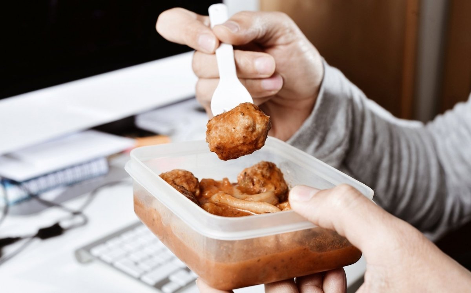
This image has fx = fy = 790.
Relative to the camera, the brown fried meatball at pixel (238, 131) sits at a depth of 461 millimetres.
The span of the plastic food container along its longest direction is 132 millimetres.
The distance from the camera to the plastic food container is 423 millimetres.
End to end, the brown fried meatball at pixel (238, 131) spans about 39 millimetres.
Of the white plastic spork and the pasta noodle at pixel (243, 204), nearest the camera position is the pasta noodle.
